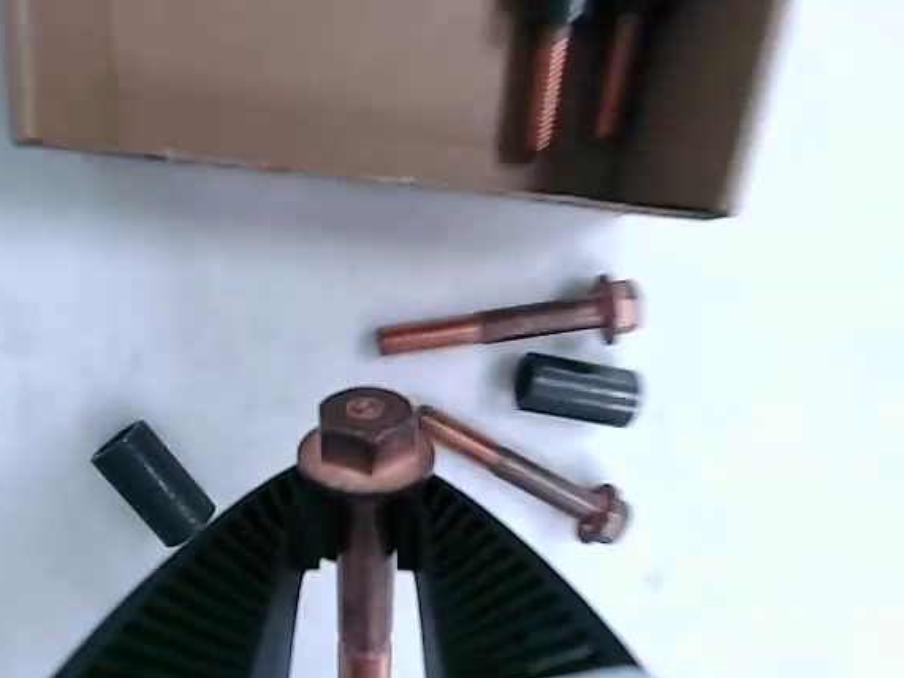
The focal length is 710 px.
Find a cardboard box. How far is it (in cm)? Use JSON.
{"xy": [208, 79], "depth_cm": 20.0}
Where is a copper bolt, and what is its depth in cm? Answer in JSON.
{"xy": [364, 452], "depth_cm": 11.7}
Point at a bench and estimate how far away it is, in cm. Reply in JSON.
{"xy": [35, 331], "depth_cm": 21.2}
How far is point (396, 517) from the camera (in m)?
0.121
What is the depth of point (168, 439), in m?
0.222
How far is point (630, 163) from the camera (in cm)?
20.8
